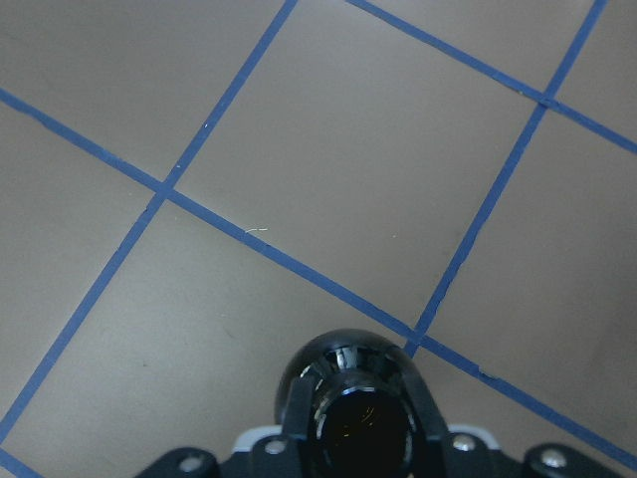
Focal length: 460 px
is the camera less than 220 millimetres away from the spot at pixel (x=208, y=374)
No.

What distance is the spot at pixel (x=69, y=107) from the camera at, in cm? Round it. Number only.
40

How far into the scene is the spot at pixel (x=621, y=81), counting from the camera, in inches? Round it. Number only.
16

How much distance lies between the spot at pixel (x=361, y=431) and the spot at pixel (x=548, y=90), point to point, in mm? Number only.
373

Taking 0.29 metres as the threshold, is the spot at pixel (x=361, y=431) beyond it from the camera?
No.

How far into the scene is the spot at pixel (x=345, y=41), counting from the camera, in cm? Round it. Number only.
41

